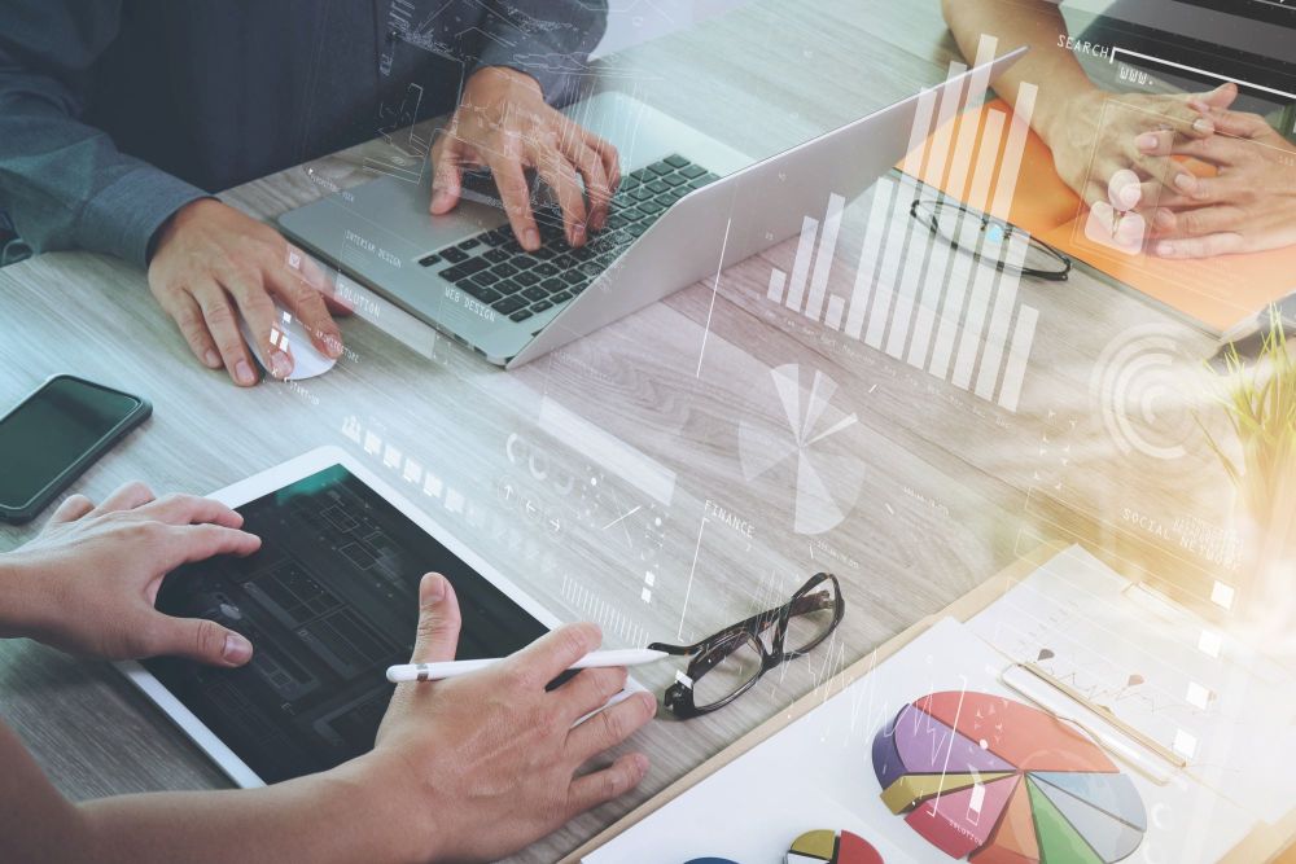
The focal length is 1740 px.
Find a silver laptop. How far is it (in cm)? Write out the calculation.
Pixel: (621, 261)
Edge pixels: (351, 276), (1020, 53)
Size in the image = √((1020 - 351)² + (276 - 53)²) = 705 px
Real size ≈ 50.5 cm
Distance = focal length · real size / size in the image = 1740 · 50.5 / 705 = 124.6 cm
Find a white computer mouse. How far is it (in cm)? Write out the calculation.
Pixel: (290, 345)
Edge pixels: (240, 318), (327, 371)
Size in the image = √((327 - 240)² + (371 - 318)²) = 102 px
Real size ≈ 7.1 cm
Distance = focal length · real size / size in the image = 1740 · 7.1 / 102 = 121.1 cm
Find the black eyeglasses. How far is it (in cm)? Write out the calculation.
Pixel: (749, 648)
Edge pixels: (666, 702), (840, 593)
Size in the image = √((840 - 666)² + (702 - 593)²) = 205 px
Real size ≈ 12.5 cm
Distance = focal length · real size / size in the image = 1740 · 12.5 / 205 = 106.1 cm
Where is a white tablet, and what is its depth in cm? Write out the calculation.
Pixel: (320, 618)
Edge pixels: (176, 723), (445, 529)
Size in the image = √((445 - 176)² + (723 - 529)²) = 332 px
Real size ≈ 20.2 cm
Distance = focal length · real size / size in the image = 1740 · 20.2 / 332 = 105.9 cm
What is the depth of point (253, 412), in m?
1.177
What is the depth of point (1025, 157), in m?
1.076
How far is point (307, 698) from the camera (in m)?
1.017
